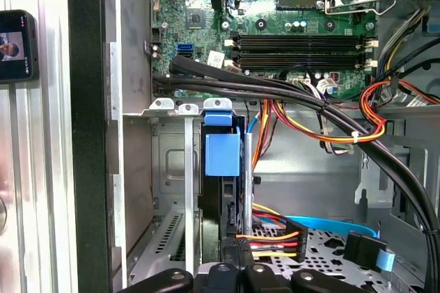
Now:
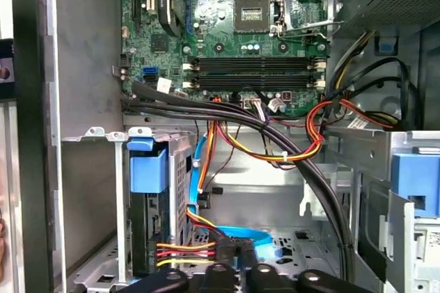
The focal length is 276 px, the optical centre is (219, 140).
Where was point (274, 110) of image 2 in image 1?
[322, 92]
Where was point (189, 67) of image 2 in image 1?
[232, 43]
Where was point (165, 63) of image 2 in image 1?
[201, 40]
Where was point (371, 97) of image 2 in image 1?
[417, 80]
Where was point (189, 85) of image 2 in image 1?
[231, 63]
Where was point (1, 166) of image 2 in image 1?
[6, 157]
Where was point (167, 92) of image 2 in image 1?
[219, 66]
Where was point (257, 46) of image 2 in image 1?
[304, 23]
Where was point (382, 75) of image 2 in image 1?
[430, 56]
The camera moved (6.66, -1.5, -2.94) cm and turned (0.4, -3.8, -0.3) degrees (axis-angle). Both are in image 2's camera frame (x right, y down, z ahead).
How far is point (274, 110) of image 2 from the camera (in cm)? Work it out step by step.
In image 1: (322, 92)
Lens distortion: small
Corrected for the turn = (322, 92) rotated by (-0.4, 3.8, 0.3) degrees = (344, 93)
Parallax in x = 344 - 274 = 70 px
Pixels from centre = 344 - 219 = 125 px
Depth = (focal length * move right - pixels from centre * move ahead) / parallax = (276 * 6.66 - 125 * (-2.94)) / 70 = (1838.16 - (-367.5)) / 70 = 2205.66 / 70 = 31.5 cm
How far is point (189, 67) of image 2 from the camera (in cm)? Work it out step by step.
In image 1: (232, 43)
Lens distortion: small
Corrected for the turn = (232, 43) rotated by (-0.4, 3.8, 0.3) degrees = (251, 45)
Parallax in x = 251 - 189 = 62 px
Pixels from centre = 251 - 219 = 32 px
Depth = (focal length * move right - pixels from centre * move ahead) / parallax = (276 * 6.66 - 32 * (-2.94)) / 62 = (1838.16 - (-94.08)) / 62 = 1932.24 / 62 = 31.2 cm
